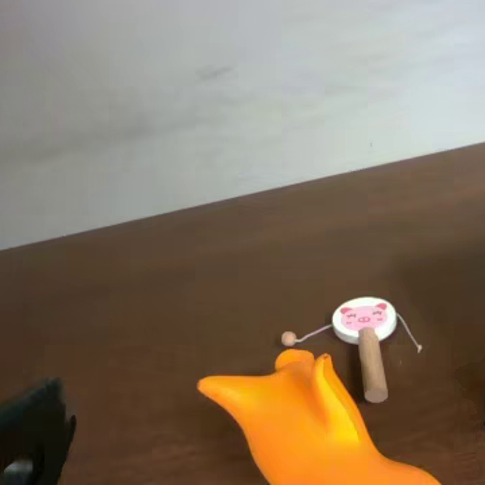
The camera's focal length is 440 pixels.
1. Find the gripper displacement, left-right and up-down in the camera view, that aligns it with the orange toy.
Right by 0.5cm, down by 10.3cm
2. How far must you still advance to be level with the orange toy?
Roughly 9.3cm
